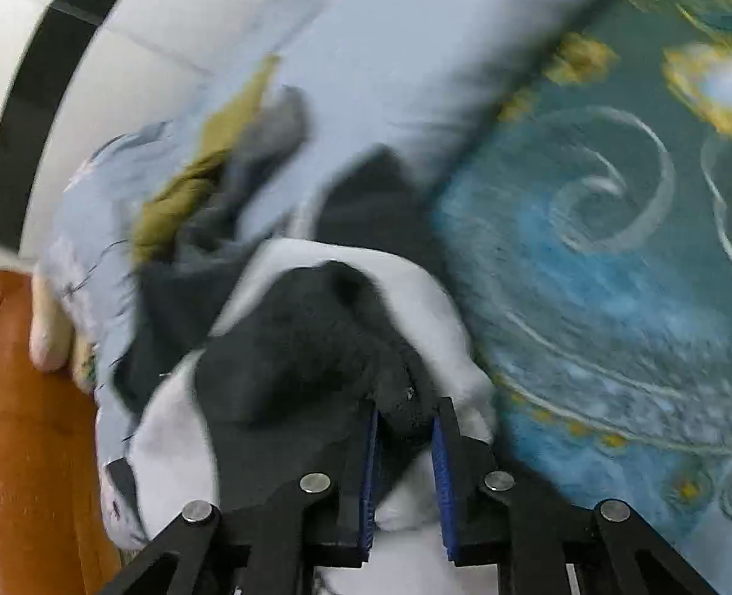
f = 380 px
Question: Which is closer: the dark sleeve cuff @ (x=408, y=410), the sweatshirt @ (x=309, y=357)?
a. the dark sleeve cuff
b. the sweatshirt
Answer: a.

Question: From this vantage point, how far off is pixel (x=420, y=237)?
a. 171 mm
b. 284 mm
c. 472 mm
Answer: a.

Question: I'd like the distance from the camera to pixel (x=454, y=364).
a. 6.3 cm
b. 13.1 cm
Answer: b.

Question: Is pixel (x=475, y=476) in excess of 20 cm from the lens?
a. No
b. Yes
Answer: a.

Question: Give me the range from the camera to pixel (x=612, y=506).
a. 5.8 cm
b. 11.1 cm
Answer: a.

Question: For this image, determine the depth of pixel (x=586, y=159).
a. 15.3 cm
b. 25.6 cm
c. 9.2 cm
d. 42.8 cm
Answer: a.

